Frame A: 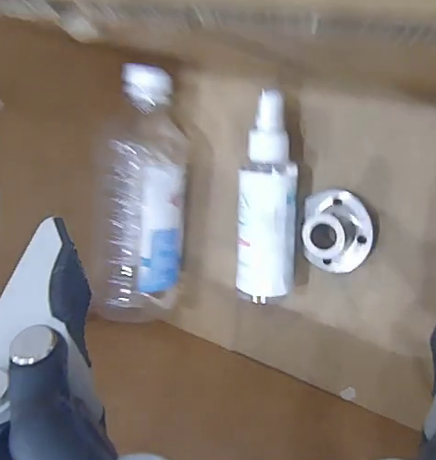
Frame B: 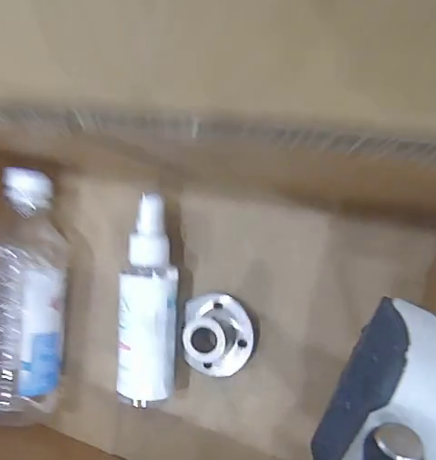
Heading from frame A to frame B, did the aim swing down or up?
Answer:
Up.
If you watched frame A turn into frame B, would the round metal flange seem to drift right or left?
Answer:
Left.
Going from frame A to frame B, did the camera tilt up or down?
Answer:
Up.
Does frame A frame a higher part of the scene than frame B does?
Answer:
No.
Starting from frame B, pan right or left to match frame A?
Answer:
Left.
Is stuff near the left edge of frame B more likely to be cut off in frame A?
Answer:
No.
